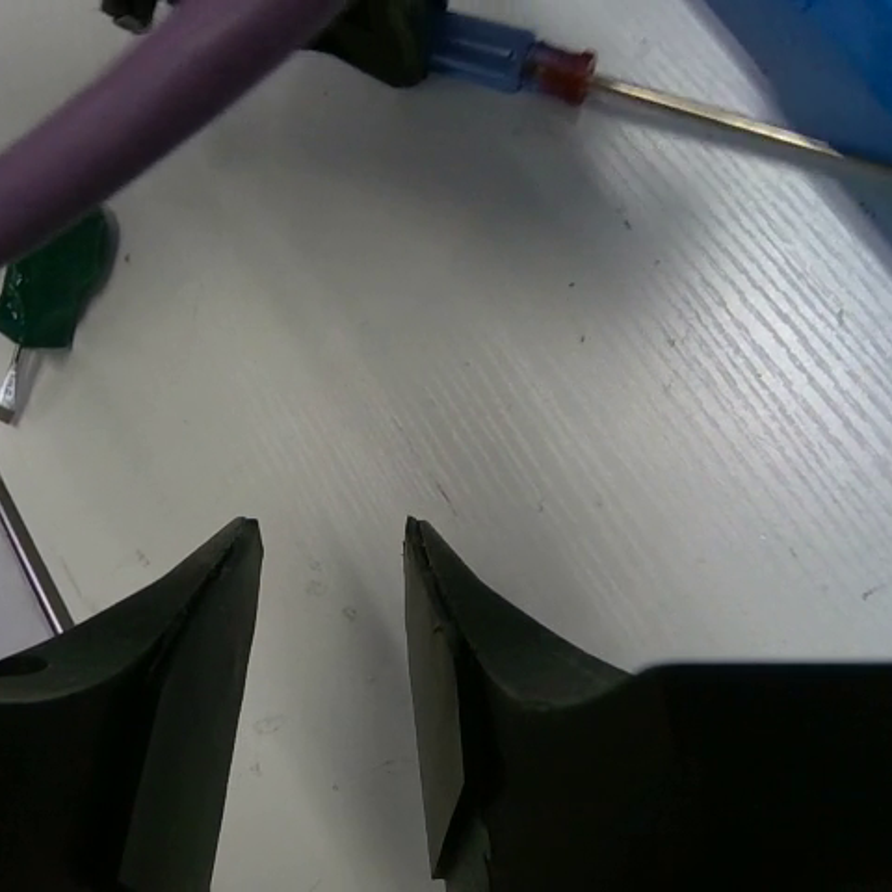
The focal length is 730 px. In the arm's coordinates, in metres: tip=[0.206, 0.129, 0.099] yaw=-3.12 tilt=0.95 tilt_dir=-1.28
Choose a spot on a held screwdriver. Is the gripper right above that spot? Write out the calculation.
Held screwdriver: pixel (510, 62)
Spot straight below the gripper: (438, 513)
Gap right in the image ≈ 0.026 m
Gap up in the image ≈ 0.132 m
Image right, in the arm's axes = (cos(yaw), sin(yaw)) = (cos(-3.12), sin(-3.12)) = (-1.000, -0.022)
Image up, in the arm's axes = (-sin(yaw), cos(yaw)) = (0.022, -1.000)
Move = gap right * image right + gap up * image up = 0.026 * (-1.000, -0.022) + 0.132 * (0.022, -1.000) = (-0.023, -0.133) m
Target = tip + move = (0.206, 0.129) + (-0.023, -0.133) = (0.183, -0.004) m
Distance to move = sqrt((-0.023)^2 + (-0.133)^2) = 0.135 m
Lined up (within 0.02 m)? 0.135 >= 0.02, so no
